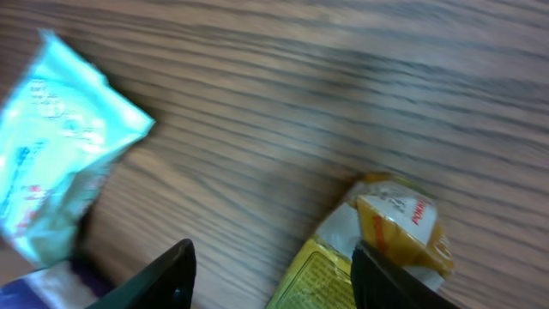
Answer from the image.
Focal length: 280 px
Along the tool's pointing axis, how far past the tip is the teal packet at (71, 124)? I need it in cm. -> 6.8 cm
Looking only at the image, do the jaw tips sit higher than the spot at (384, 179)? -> no
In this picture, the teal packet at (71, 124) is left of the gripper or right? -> left
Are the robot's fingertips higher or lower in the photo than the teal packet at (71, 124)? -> lower
